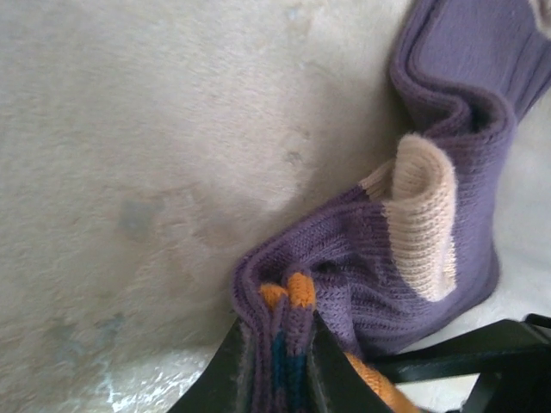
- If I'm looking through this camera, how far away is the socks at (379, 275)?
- Approx. 95 millimeters.
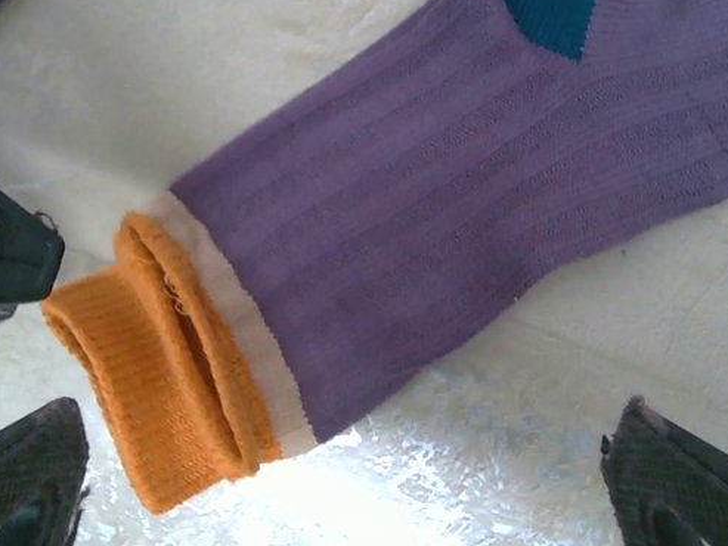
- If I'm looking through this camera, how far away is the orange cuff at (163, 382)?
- Approx. 171 millimeters.
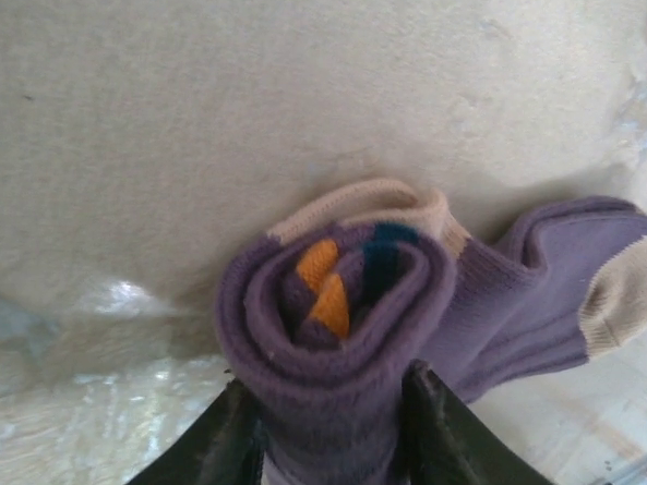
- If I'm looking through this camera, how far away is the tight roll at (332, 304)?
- Approx. 84 millimeters.
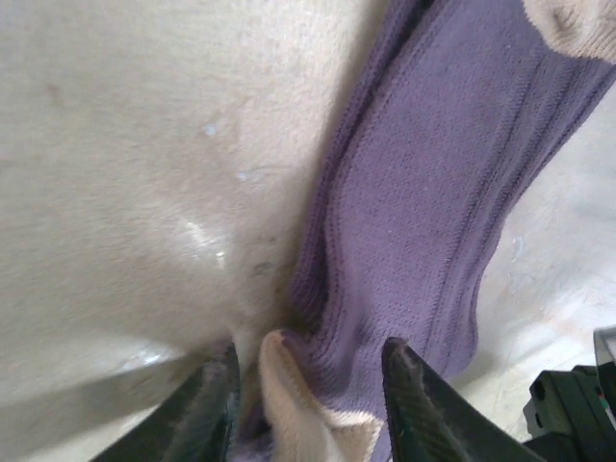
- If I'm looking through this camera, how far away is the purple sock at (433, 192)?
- Approx. 117 millimeters.
